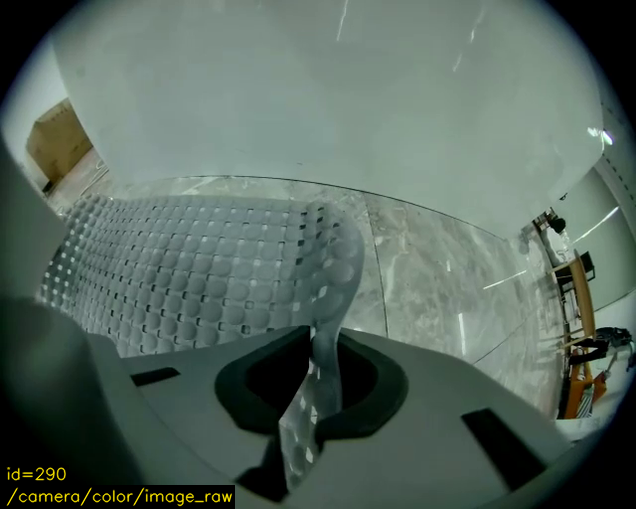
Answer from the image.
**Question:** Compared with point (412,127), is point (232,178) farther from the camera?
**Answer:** yes

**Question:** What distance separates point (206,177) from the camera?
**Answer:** 0.237 meters

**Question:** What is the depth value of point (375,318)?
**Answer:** 0.174 meters

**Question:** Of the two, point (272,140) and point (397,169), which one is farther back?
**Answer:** point (397,169)

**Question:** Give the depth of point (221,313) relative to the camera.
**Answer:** 0.146 meters

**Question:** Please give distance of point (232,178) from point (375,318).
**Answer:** 0.330 meters

